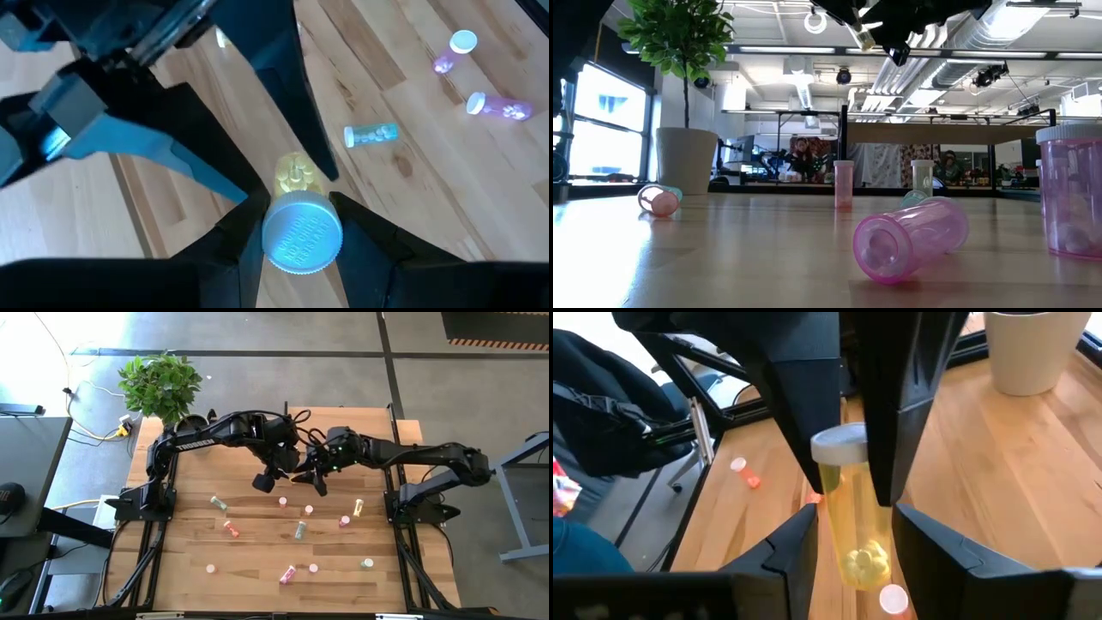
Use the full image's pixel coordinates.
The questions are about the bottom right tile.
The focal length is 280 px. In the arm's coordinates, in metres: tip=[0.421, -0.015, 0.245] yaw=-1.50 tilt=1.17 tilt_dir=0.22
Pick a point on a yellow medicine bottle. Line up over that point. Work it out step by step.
Yellow medicine bottle: pixel (848, 525)
Spot straight below the gripper: (860, 513)
Error right in the picture: about -0.005 m
Error up in the picture: about -0.008 m
Picture right, in the arm's axes = (cos(yaw), sin(yaw)) = (cos(-1.50), sin(-1.50)) = (0.071, -0.997)
Picture up, in the arm's axes = (-sin(yaw), cos(yaw)) = (0.997, 0.071)
Move = error right * picture right + error up * picture up = -0.005 * (0.071, -0.997) + (-0.008) * (0.997, 0.071) = (-0.008, 0.004) m
Goal = tip + move = (0.421, -0.015) + (-0.008, 0.004) = (0.413, -0.011) m
Length of the move = sqrt((-0.008)^2 + 0.004^2) = 0.009 m
Lined up already (within 0.02 m)? 0.009 < 0.02, so yes
